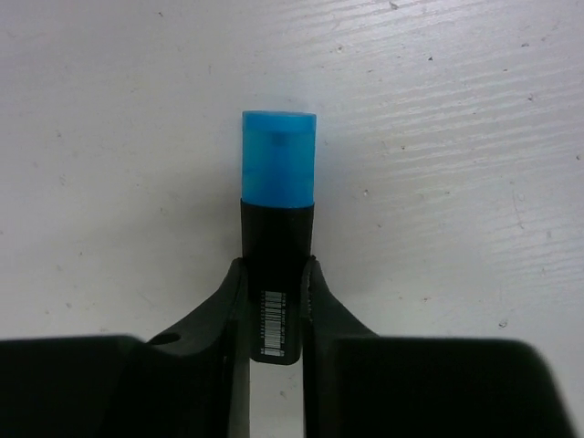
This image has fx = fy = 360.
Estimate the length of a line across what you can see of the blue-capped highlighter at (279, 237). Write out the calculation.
True size ≈ 2.5 cm
Opposite edges: (243, 236), (310, 238)
Size in the image = √((310 − 243)² + (238 − 236)²) = 67 px
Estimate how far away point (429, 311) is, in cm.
15.2
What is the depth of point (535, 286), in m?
0.14
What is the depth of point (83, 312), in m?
0.17
